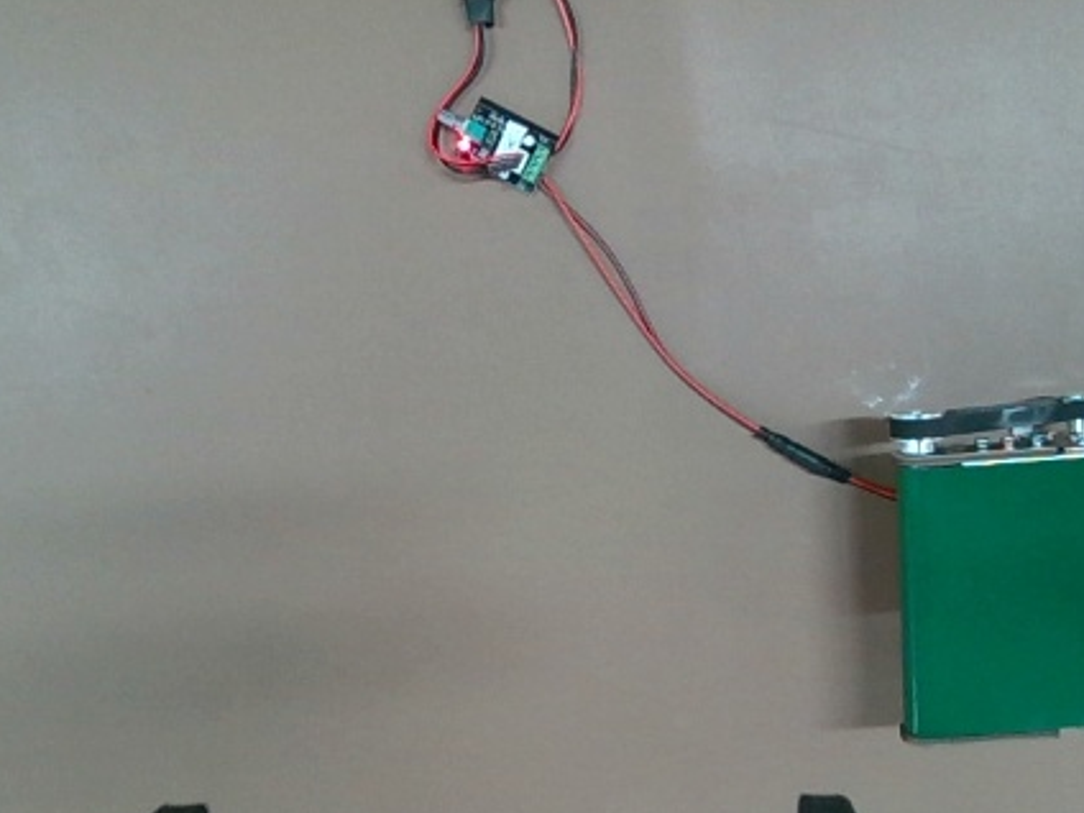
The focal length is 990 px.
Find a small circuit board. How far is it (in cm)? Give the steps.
Pixel: (499, 136)
Endpoints: (464, 123), (545, 166)
Span in the image = √((545 − 464)² + (166 − 123)²) = 92 px
True span ≈ 5.1 cm
Depth = focal length × true span / span in the image = 990 × 5.1 / 92 = 54.9 cm
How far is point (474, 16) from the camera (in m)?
0.537
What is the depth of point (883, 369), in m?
0.571
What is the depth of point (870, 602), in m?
0.591
